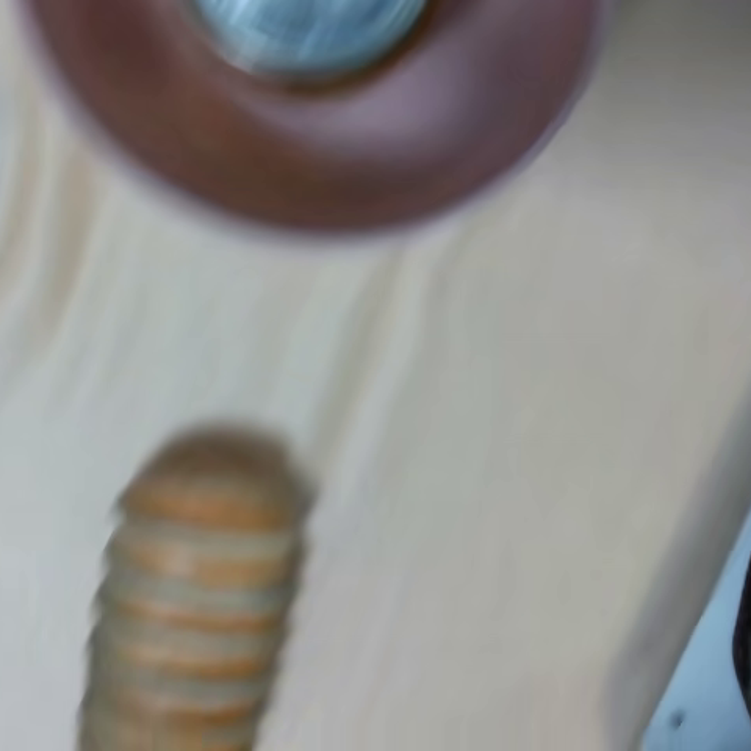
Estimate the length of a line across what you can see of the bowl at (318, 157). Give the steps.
Real size: about 13.6 cm
Edges: (91, 115), (556, 115)
Apparent size = 556 - 91 = 465 px
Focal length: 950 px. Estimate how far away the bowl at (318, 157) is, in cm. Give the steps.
Distance from the camera = focal length * real size / apparent size = 950 * 13.6 / 465 = 27.8 cm
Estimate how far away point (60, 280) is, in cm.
31.8
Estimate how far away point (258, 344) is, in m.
0.322
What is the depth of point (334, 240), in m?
0.279
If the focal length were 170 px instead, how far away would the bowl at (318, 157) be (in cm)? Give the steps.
Distance from the camera = focal length * real size / apparent size = 170 * 13.6 / 465 = 5.0 cm
